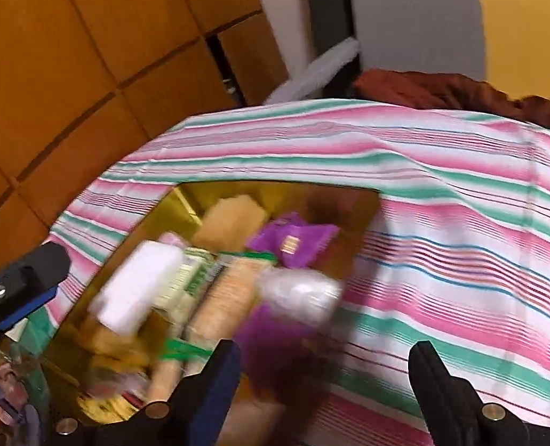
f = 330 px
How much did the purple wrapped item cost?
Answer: Can't tell from the photo
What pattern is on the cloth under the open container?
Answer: Wavy coloured stripes
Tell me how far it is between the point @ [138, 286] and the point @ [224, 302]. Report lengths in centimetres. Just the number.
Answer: 8.0
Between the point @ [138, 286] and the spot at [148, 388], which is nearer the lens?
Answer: spot at [148, 388]
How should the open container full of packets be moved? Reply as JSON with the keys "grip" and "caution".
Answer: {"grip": "hold it firmly by opposite sides", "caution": "keep it level so nothing falls out"}
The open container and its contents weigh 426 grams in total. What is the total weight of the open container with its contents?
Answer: The container and its contents weigh 426 grams in total.
